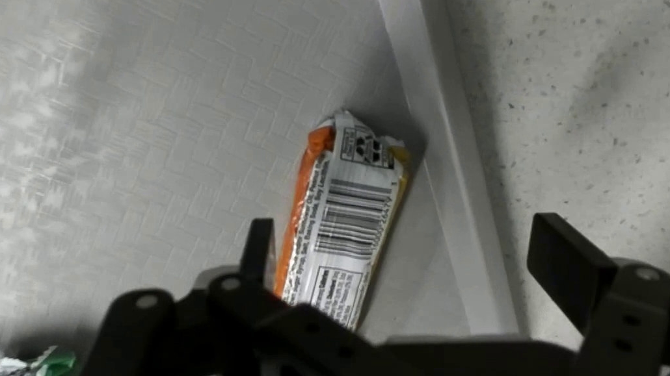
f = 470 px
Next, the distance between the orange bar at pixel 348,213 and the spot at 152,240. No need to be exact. 4 inches
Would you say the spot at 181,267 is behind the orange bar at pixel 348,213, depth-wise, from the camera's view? Yes
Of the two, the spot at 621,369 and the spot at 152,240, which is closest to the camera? The spot at 621,369
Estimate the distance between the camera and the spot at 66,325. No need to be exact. 9 inches
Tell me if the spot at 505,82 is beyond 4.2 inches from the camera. Yes
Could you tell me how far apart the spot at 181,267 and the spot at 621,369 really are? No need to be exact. 7 inches
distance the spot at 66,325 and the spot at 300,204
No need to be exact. 5 inches
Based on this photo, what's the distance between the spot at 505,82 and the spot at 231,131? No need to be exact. 5 inches
